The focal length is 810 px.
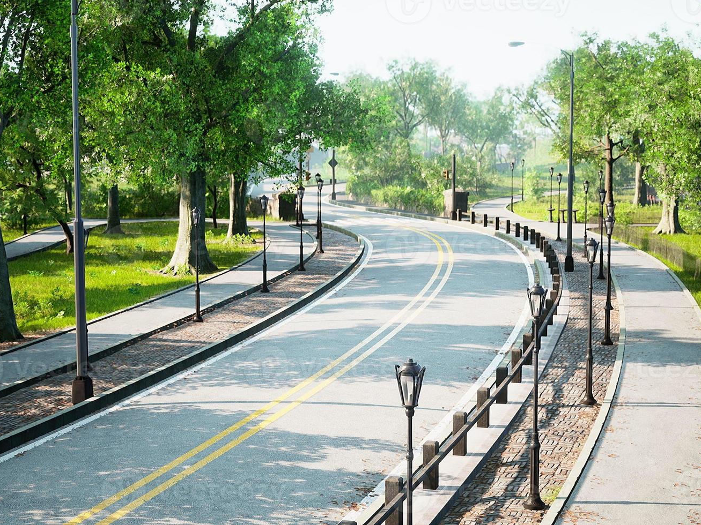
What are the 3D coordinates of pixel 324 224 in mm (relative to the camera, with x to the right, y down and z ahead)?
(-1558, -2299, 49292)

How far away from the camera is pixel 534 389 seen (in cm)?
1172

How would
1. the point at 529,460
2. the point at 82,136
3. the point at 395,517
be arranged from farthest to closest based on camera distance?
the point at 82,136 → the point at 529,460 → the point at 395,517

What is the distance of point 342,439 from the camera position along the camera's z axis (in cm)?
1328

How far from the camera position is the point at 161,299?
25.1 meters

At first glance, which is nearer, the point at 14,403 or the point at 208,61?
the point at 14,403

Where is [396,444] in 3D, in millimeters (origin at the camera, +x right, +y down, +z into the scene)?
(743, 2964, 13163)

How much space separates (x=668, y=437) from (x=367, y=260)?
21.7 m

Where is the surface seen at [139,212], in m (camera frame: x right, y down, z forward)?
(-14.33, -3.37, 55.45)

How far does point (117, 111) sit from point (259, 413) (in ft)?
50.4

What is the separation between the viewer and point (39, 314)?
76.4ft

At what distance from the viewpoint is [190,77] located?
90.4ft

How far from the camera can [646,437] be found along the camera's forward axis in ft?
42.5

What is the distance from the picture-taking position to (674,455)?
479 inches

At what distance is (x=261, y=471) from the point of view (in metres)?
11.9

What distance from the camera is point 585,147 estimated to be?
52634 millimetres

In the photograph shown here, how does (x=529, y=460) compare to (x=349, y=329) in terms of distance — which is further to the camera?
(x=349, y=329)

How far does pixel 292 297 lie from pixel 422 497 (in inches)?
571

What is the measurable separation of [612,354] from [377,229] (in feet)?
94.8

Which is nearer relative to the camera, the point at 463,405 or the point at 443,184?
the point at 463,405

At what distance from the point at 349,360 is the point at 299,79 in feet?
50.8

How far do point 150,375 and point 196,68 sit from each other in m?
14.3

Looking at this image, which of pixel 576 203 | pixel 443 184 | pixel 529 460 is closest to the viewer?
pixel 529 460
